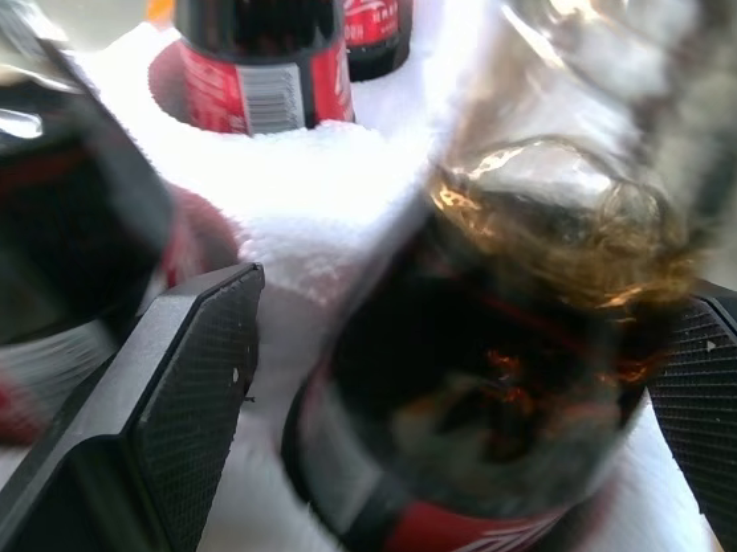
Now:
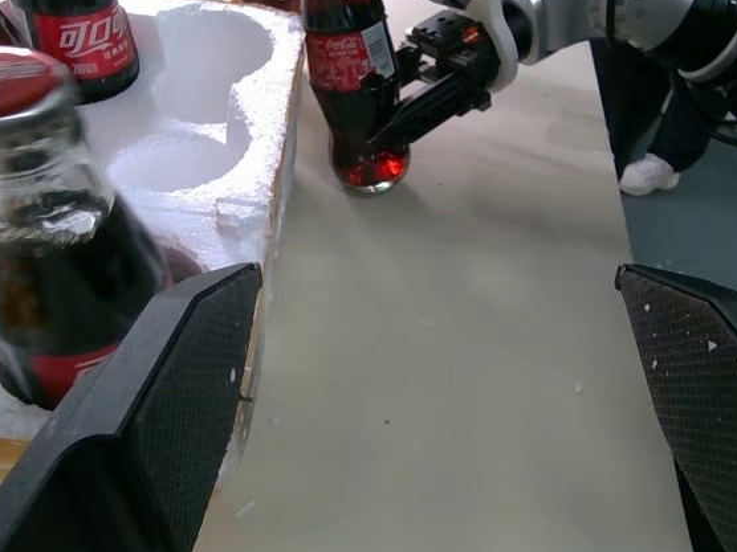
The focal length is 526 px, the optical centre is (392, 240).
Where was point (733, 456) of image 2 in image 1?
on the gripper
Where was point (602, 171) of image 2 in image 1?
out of view
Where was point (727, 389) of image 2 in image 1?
on the gripper
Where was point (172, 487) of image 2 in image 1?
on the gripper
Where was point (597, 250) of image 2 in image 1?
out of view
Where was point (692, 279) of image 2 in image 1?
on the gripper
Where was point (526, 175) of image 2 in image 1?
out of view
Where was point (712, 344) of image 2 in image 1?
on the gripper
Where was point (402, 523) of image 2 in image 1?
out of view
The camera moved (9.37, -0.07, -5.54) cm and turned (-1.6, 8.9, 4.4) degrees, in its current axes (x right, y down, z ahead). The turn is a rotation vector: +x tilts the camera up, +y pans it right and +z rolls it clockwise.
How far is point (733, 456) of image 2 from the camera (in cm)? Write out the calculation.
Match in image 1: it moves with the camera, so can't triangulate
Estimated depth ≈ 6.9 cm
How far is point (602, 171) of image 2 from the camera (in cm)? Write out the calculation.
Match in image 1: out of view, so can't triangulate
Estimated depth ≈ 41.5 cm
